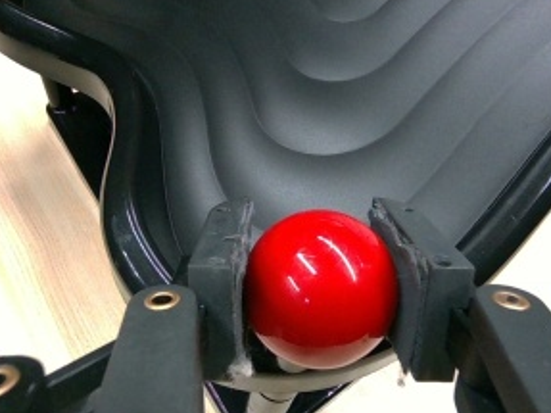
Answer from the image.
(1) If you measured straight from pixel [306, 292] to pixel [200, 292] with a ruler, what would you get? No need to be exact. Tell me briefly.
Solution: It's about 2 cm.
(2) I need the actual distance from the glossy red ball at pixel [323, 289] to pixel [513, 200], not the on-screen one. No need to be exact. Tell me briefly.
Solution: Approximately 6 cm.
(3) Estimate the distance between the camera and pixel [33, 252]. No need to be exact. Tell me briefly.
Solution: That's 24 cm.
(4) Kindly provide the distance between pixel [33, 252] and pixel [214, 319]. No need to be exact. Tell me briefly.
Solution: Just about 21 cm.
(5) Please estimate how far pixel [143, 302] lies from pixel [548, 52]. No need to be exact. Tell me briefly.
Solution: I'd say 15 cm.
